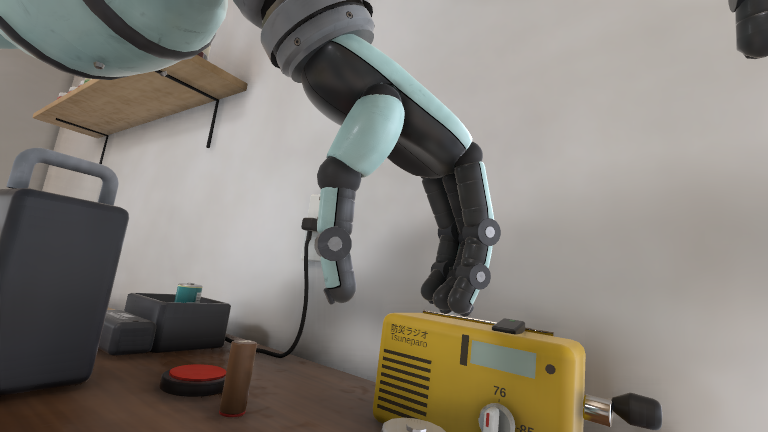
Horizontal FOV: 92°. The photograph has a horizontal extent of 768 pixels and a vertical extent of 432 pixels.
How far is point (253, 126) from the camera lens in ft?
2.561

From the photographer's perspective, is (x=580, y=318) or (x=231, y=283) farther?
(x=231, y=283)

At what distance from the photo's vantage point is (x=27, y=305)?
0.309 metres

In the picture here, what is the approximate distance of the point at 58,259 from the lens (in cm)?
32.6

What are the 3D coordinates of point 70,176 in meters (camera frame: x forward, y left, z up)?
(1.443, 1.216, 0.153)

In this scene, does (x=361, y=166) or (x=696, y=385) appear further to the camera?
(x=696, y=385)

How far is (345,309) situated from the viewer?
54.2 centimetres

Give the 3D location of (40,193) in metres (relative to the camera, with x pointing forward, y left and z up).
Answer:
(0.317, 0.293, 0.019)

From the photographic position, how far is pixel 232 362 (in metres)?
0.324

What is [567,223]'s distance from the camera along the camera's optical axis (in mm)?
396

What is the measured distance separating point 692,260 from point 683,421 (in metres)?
0.136

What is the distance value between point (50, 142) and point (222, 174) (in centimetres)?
143.9

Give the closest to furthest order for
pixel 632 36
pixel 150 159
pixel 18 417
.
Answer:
pixel 18 417 → pixel 632 36 → pixel 150 159

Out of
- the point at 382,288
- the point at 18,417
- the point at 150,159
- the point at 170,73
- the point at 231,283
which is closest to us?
the point at 18,417

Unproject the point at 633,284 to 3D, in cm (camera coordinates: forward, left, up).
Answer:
(35.2, -23.6, -6.5)

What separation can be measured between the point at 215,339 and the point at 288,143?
36.0cm

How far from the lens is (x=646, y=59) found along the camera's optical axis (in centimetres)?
38.5

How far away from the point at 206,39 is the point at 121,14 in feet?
0.182

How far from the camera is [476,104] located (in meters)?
0.488

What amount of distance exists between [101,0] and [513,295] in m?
0.418

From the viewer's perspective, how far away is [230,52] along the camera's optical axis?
90.6 cm

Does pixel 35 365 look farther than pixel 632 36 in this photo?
No

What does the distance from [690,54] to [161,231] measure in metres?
1.033
